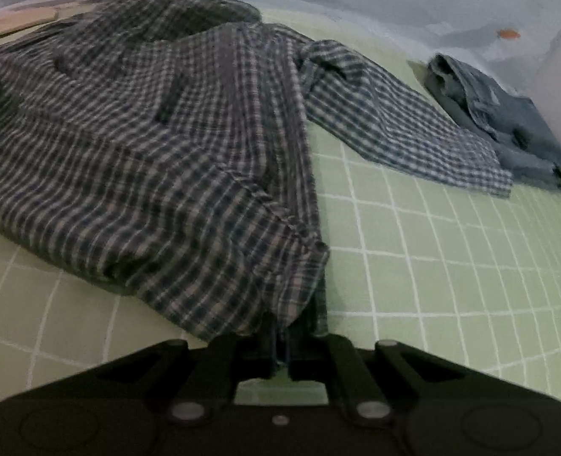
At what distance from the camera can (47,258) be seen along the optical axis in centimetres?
14.8

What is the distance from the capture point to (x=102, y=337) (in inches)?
5.35

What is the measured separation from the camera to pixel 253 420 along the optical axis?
1.97 inches

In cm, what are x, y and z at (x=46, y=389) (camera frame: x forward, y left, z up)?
(5.0, 5.4, -3.6)

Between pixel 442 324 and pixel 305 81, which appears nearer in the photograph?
pixel 442 324

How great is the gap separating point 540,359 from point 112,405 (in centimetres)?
31.1

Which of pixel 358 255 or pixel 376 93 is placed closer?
pixel 358 255

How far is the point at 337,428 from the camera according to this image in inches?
1.88

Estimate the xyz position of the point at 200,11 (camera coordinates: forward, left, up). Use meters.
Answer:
(0.316, 0.100, 0.272)

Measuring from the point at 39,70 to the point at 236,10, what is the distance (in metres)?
0.25

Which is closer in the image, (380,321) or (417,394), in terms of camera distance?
(417,394)

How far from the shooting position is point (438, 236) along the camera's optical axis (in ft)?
0.78

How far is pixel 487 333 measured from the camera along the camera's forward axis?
19.2 centimetres

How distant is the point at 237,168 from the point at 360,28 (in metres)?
0.51

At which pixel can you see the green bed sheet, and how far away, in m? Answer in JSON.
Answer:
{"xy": [424, 253], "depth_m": 0.222}

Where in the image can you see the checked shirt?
(140, 146)

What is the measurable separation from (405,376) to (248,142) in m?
0.20

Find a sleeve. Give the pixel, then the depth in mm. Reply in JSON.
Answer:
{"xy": [395, 116], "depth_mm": 286}

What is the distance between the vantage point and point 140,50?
280 millimetres

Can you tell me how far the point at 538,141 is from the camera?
1.271 feet
